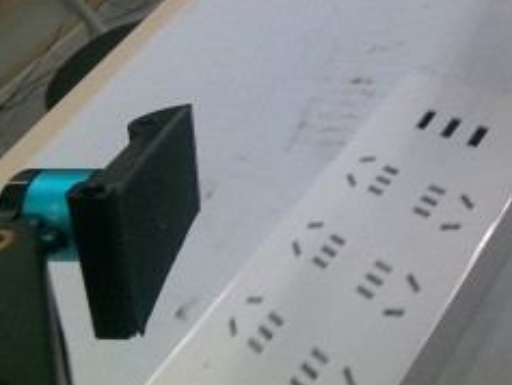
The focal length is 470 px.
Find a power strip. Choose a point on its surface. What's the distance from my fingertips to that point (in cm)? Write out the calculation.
Where the fingertips would meet: at (355, 161), depth ≈ 11.4 cm
Power strip: at (342, 312), depth ≈ 18.5 cm
Forward = object depth − fingertip depth = 18.5 − 11.4 = 7.1 cm
Right of the fingertips ≈ 0.1 cm
Down from the fingertips ≈ 6.4 cm
Total distance = √(forward² + right² + down²) = √(7.1² + 0.1² + 6.4²) = 9.6 cm
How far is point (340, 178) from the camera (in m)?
0.231
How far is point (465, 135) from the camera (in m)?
0.222
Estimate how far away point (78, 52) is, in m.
1.119
